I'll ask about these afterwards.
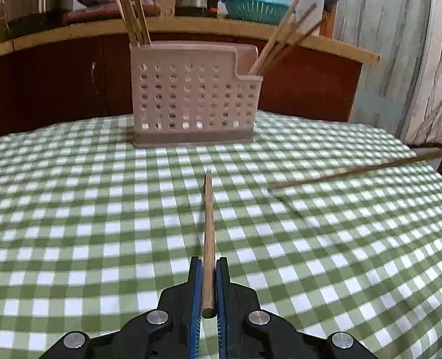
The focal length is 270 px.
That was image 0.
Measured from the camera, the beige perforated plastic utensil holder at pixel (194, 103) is 0.35m away.
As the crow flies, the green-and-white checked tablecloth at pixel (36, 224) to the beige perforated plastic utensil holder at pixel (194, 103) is 0.25m.
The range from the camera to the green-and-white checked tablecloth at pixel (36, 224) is 0.22m.
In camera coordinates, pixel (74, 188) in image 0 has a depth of 0.28m.
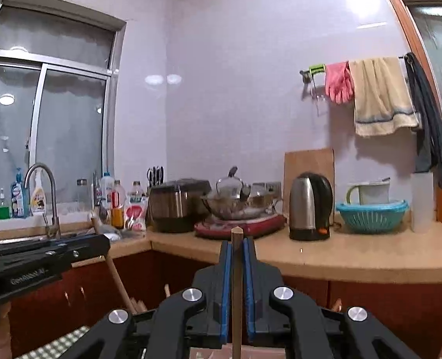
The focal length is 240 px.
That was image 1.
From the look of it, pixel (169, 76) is 1.78m from the camera.
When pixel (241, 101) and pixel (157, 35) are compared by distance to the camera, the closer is pixel (241, 101).
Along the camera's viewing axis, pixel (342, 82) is 0.88m out.
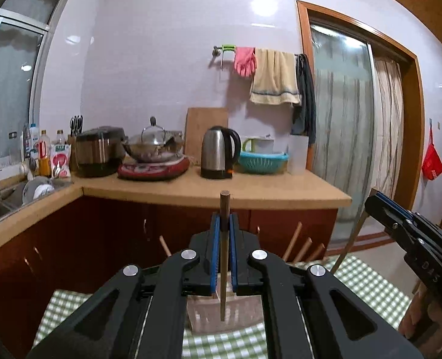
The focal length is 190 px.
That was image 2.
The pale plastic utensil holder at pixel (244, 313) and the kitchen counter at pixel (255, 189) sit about 0.48m from each other.
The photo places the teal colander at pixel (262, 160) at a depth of 0.87m.
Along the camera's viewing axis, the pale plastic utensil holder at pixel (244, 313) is 0.30m out.
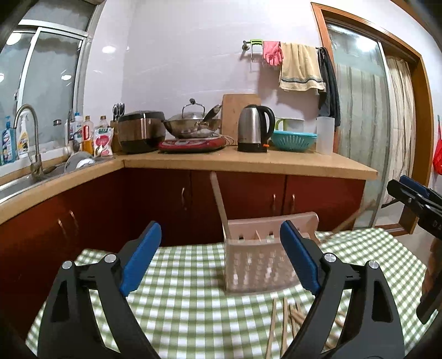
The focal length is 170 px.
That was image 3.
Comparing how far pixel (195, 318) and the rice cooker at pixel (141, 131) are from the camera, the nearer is pixel (195, 318).
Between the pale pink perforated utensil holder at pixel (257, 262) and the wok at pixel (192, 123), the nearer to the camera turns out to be the pale pink perforated utensil holder.
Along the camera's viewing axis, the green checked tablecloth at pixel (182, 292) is 0.28m out.
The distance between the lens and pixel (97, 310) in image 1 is 0.71m.
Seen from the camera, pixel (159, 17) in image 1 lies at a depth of 1.73m.
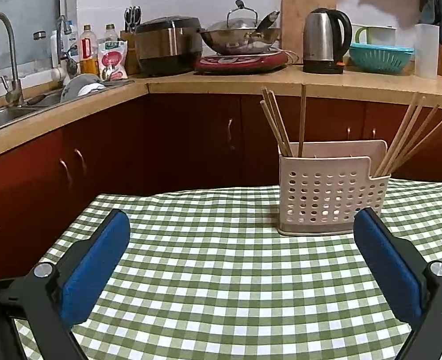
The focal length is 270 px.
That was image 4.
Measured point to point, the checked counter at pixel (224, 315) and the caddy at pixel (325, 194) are 0.23m apart.
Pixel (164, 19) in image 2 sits 0.92m from the camera.
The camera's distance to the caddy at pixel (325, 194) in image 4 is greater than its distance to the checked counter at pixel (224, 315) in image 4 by 0.07m.
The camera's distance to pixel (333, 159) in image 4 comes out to 0.36m.
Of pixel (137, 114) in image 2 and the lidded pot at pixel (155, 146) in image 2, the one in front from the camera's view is the lidded pot at pixel (155, 146) in image 2.
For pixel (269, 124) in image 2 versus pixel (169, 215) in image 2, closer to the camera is pixel (169, 215) in image 2.
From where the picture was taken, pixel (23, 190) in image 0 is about 0.26m away.
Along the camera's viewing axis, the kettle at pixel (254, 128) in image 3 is 0.75m out.
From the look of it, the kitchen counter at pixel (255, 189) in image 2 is 0.70m from the camera.
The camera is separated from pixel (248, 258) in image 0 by 0.22m.
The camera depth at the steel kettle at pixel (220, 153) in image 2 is 0.80m.
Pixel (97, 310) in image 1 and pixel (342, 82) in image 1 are 1.35m apart.
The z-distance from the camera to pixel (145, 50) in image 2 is 0.99m.
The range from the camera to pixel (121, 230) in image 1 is 1.14m.
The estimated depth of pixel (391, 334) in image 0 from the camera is 0.16m.
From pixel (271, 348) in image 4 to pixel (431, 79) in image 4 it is 0.99m.
